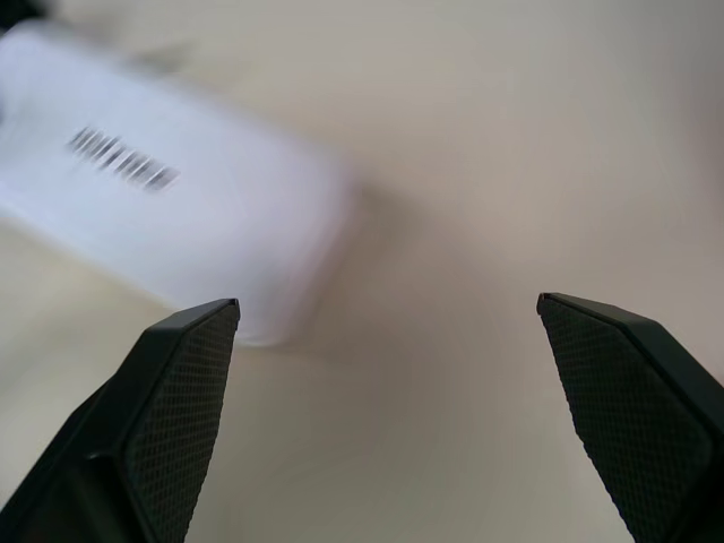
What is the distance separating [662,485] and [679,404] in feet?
0.04

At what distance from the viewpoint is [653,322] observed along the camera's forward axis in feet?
0.24

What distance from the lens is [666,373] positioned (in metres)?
0.06

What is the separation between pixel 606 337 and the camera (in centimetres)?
7.5

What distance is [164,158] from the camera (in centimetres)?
16.7

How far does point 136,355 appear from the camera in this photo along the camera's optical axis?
0.07 meters

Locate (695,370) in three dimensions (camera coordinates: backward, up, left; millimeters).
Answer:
(-64, -15, -50)

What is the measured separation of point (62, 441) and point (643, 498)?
0.08 m

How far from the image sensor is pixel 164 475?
0.06m

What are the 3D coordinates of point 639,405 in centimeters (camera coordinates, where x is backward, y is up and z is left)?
(-6.7, -2.0, -4.3)

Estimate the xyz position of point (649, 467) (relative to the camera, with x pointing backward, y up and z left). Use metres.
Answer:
(-0.065, -0.029, -0.043)

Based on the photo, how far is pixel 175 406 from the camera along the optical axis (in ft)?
0.22

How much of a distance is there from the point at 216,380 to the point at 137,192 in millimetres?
106

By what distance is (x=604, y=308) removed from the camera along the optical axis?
3.29 inches

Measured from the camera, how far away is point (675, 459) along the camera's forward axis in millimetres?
60

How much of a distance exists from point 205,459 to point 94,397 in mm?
26
